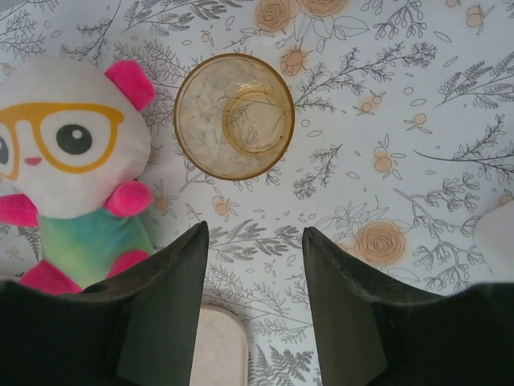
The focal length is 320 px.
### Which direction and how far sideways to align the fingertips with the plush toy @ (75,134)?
Left 12.2 cm.

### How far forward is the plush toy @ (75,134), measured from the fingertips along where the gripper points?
About 8.3 cm.

